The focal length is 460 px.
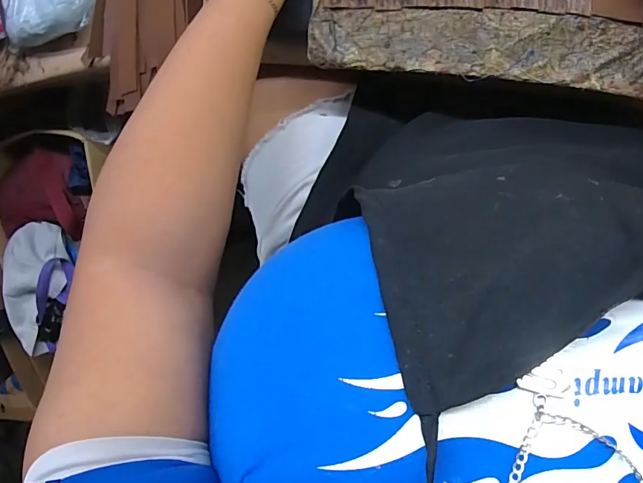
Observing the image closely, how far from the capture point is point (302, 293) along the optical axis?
0.187m

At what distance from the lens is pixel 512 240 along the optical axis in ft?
0.550

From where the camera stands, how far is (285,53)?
386mm

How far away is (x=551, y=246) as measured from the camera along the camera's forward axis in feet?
0.533

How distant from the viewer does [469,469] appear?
5.21 inches

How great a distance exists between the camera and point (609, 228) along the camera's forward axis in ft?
0.538

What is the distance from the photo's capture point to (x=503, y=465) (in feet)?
0.424

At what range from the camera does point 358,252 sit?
18.7 cm

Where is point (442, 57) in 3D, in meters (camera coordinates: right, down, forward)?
(0.079, -0.132, 0.301)

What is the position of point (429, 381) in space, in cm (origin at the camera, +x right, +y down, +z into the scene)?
(3.4, 4.6, 14.3)

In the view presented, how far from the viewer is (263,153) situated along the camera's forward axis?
40.7cm
